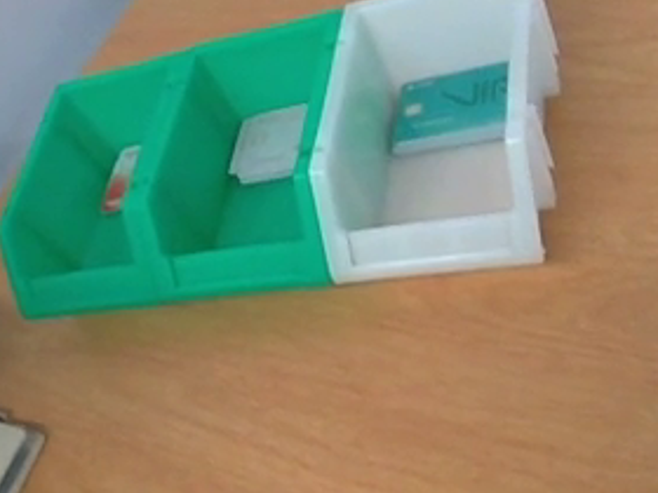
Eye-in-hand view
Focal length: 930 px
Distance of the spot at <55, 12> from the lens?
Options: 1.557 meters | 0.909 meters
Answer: 0.909 meters
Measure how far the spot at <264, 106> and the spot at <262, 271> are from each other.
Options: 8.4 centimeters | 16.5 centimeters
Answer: 16.5 centimeters
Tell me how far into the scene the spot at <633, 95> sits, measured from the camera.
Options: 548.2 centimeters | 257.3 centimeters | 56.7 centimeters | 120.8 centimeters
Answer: 56.7 centimeters
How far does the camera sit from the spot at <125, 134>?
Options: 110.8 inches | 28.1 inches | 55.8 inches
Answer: 28.1 inches
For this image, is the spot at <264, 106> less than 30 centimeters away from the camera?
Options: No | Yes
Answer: No
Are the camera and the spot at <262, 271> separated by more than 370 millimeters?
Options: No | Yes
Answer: Yes
